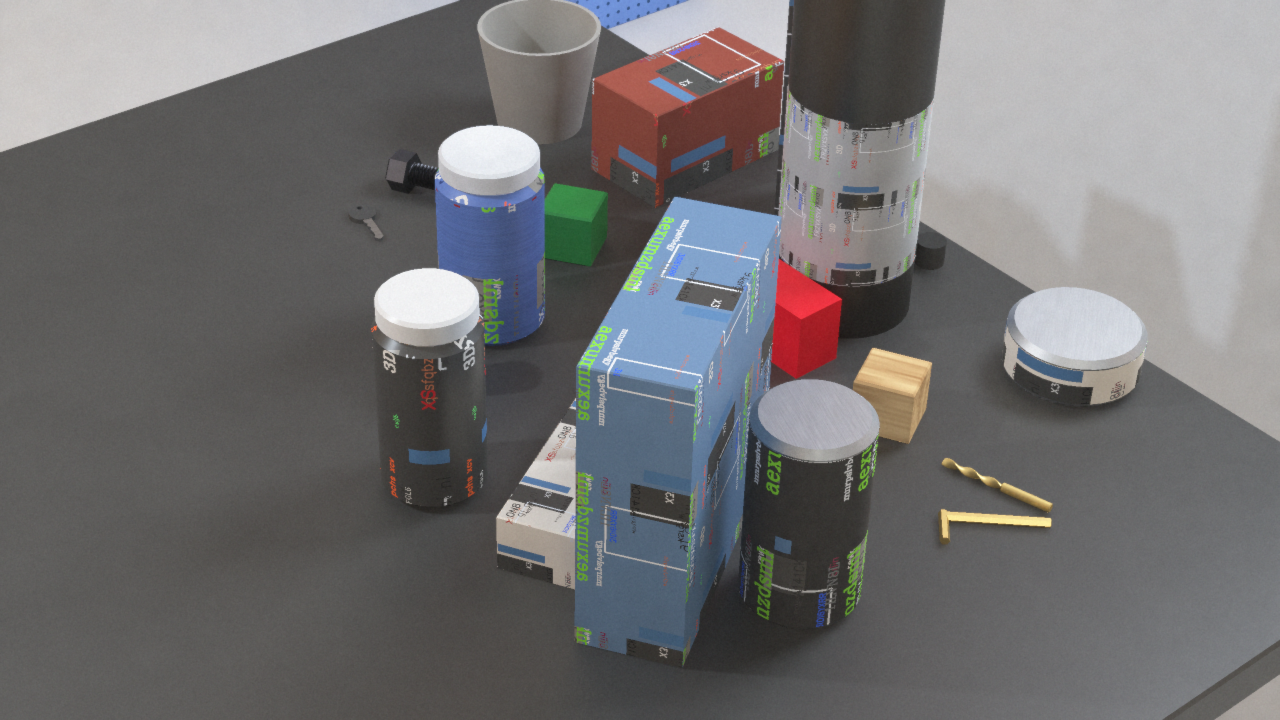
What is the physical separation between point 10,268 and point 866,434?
24.29 inches

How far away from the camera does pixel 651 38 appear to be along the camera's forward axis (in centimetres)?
310.2

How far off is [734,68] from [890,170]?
0.762 feet

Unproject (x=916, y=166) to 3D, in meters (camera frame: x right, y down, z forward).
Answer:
(0.167, -0.117, 1.292)

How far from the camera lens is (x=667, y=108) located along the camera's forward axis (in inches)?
56.30

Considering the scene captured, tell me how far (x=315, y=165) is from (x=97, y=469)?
1.140 ft

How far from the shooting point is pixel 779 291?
4.296 feet

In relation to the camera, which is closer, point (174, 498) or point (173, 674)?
point (173, 674)

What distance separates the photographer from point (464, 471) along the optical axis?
46.98 inches

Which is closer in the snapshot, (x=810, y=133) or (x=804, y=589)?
(x=804, y=589)

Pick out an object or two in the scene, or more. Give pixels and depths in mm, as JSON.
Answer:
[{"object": "jar", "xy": [430, 387], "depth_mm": 1150}, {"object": "hex key", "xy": [986, 519], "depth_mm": 1204}]

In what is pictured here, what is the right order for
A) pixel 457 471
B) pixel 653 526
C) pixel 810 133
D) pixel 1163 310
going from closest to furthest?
1. pixel 653 526
2. pixel 457 471
3. pixel 810 133
4. pixel 1163 310

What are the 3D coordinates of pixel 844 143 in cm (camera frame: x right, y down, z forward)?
(12.1, -12.8, 126.5)

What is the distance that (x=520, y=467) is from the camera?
123.8 cm

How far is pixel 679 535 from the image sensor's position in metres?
1.06

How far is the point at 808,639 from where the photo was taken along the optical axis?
1.13 meters

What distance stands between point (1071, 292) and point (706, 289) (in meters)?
0.35

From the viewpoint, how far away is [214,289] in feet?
4.51
